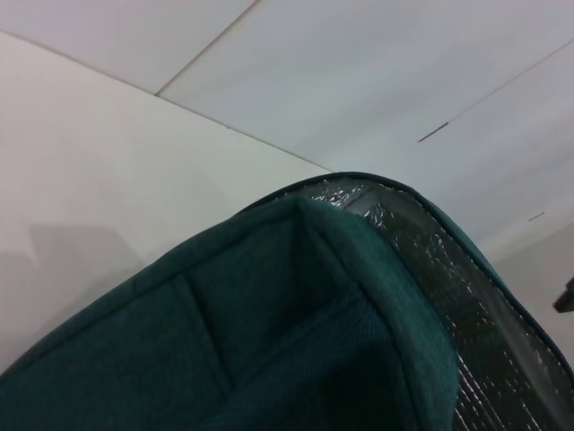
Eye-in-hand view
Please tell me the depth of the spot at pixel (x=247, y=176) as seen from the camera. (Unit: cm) around 53.3 cm
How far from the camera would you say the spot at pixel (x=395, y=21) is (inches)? around 19.2 in
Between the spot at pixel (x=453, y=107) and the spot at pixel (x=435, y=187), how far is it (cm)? around 24.8 cm
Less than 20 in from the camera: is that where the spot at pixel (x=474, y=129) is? no
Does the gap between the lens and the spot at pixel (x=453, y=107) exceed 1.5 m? no
